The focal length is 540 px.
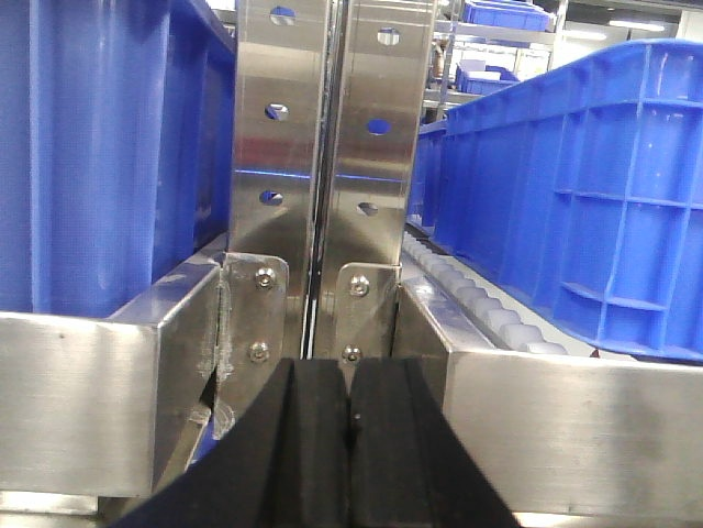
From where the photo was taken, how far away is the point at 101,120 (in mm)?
238

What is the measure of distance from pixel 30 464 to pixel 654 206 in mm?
292

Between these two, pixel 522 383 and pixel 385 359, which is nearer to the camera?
pixel 385 359

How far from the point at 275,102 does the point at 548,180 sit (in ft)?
0.566

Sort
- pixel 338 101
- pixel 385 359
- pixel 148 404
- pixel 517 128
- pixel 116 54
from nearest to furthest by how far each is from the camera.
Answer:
pixel 385 359, pixel 148 404, pixel 116 54, pixel 338 101, pixel 517 128

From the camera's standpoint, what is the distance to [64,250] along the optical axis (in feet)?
0.793

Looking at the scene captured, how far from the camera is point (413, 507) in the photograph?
2.60 inches

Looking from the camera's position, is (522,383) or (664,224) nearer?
(522,383)

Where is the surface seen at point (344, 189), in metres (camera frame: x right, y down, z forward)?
(0.004, -0.029, 0.314)

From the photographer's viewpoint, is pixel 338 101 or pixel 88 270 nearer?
pixel 88 270

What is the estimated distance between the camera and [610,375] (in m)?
0.210

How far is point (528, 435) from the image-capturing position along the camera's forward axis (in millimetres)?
210

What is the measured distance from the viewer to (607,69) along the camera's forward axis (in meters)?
0.275

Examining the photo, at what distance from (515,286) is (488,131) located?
0.155 m

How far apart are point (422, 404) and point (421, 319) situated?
18.3 centimetres

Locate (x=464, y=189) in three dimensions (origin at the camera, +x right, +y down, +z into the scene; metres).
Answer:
(0.124, -0.049, 0.533)

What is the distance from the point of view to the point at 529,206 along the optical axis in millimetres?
360

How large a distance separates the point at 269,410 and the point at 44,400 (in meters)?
0.141

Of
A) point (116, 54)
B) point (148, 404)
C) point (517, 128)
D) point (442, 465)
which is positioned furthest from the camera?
point (517, 128)

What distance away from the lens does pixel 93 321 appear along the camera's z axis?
195mm

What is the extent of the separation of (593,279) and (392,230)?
11.3 centimetres

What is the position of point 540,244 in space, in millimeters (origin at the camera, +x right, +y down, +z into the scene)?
(126, 3, 338)

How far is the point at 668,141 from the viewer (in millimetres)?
264
